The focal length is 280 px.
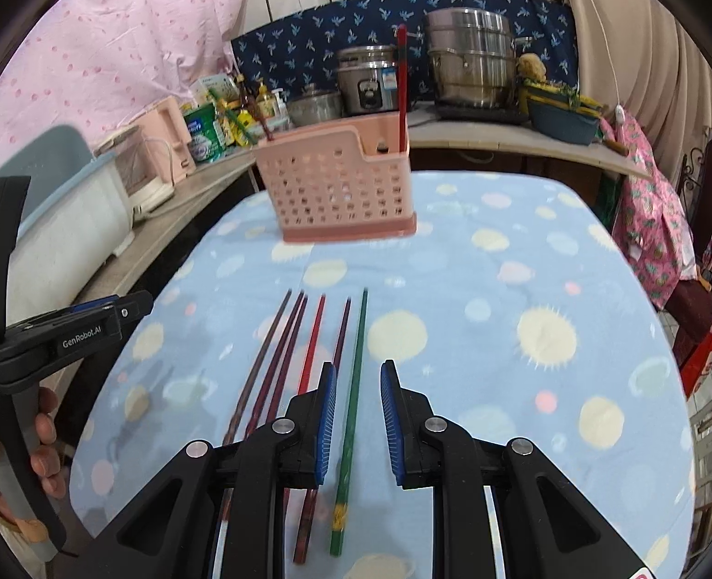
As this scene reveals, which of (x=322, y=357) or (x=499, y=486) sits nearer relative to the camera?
(x=499, y=486)

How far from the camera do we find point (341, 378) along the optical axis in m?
0.224

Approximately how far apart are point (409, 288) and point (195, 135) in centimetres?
82.9

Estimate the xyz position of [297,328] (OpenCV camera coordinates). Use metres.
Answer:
(-0.057, 0.038, 0.271)

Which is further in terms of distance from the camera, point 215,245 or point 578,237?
point 215,245

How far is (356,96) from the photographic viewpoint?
2.491 feet

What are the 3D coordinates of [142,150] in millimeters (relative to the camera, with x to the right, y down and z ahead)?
(-546, -364, 510)

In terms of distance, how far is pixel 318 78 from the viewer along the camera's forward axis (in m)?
0.971

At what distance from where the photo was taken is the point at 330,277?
31.5cm

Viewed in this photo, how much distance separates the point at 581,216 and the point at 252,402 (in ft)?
1.626

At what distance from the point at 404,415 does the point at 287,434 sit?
36 millimetres

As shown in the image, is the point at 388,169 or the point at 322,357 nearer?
the point at 322,357

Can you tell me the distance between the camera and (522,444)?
0.061 meters

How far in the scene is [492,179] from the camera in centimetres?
43.9

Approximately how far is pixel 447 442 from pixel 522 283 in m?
0.244

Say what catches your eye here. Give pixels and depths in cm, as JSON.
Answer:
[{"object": "red chopstick", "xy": [402, 84], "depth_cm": 22.3}, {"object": "green chopstick", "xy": [354, 397], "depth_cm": 20.9}]

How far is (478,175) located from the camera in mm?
452

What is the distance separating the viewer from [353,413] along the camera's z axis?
0.656ft
